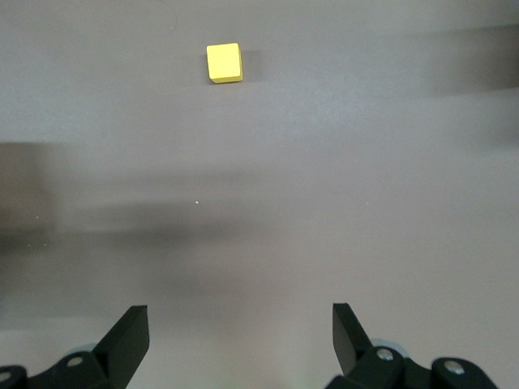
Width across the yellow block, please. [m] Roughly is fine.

Around 0.05 m

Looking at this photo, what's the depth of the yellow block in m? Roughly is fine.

Around 0.49 m

